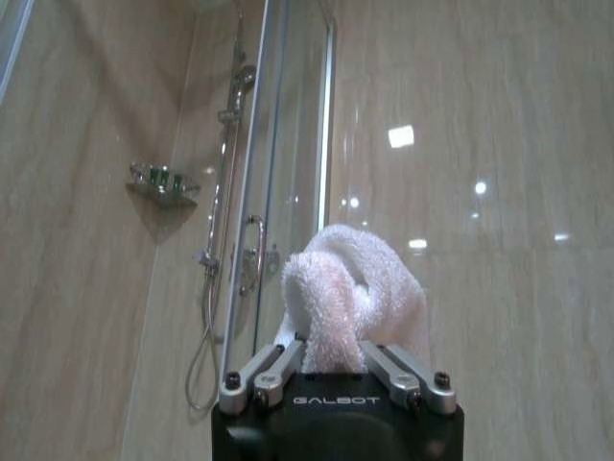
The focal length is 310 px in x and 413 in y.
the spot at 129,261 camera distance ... 1.389 meters.
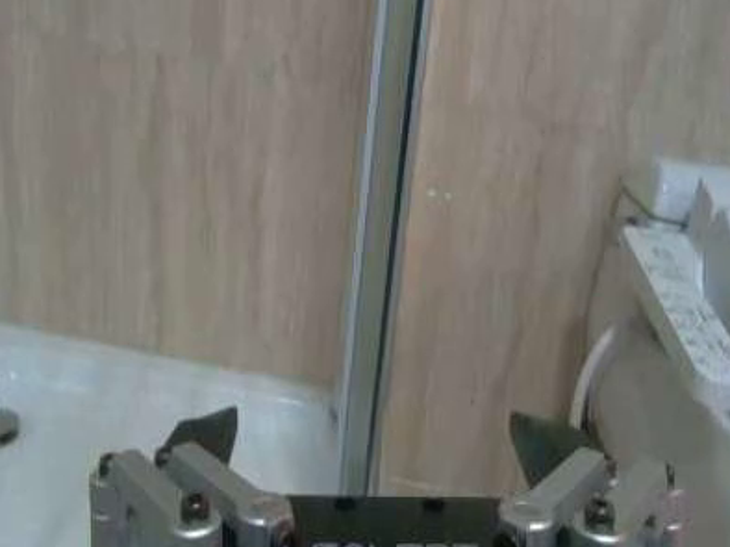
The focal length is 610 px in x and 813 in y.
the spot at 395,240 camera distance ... 0.750 meters.
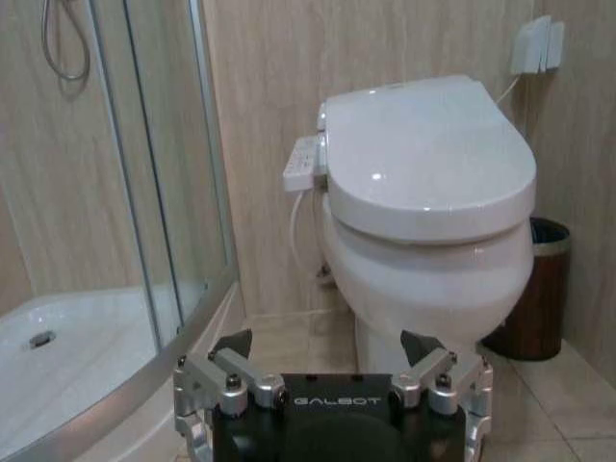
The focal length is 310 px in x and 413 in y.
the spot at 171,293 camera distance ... 0.835 meters.
